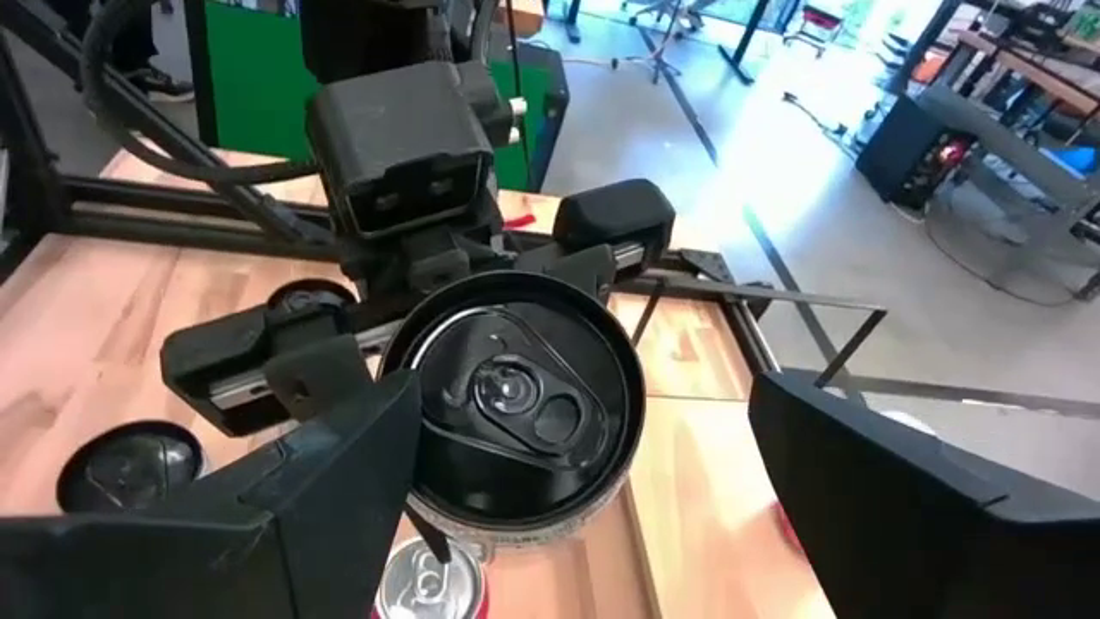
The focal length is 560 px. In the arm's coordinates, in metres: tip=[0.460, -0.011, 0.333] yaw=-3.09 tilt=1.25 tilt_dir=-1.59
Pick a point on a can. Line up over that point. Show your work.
Can: at (430, 590)
Spot straight below the gripper: (586, 430)
Gap right in the picture ≈ -0.024 m
Gap up in the picture ≈ 0.048 m (as if seen from straight overhead; perspective puts the point's pixel below the landing spot)
Picture right, in the arm's axes = (cos(yaw), sin(yaw)) = (cos(-3.09), sin(-3.09)) = (-0.999, -0.052)
Picture up, in the arm's axes = (-sin(yaw), cos(yaw)) = (0.052, -0.999)
Move = gap right × picture right + gap up × picture up = -0.024 × (-0.999, -0.052) + 0.048 × (0.052, -0.999) = (0.026, -0.047) m
Target = tip + move = (0.460, -0.011) + (0.026, -0.047) = (0.486, -0.058) m
Length of the move = √(0.026² + (-0.047)²) = 0.054 m
Lined up already (within 0.02 m)? 0.054 ≥ 0.02, so no
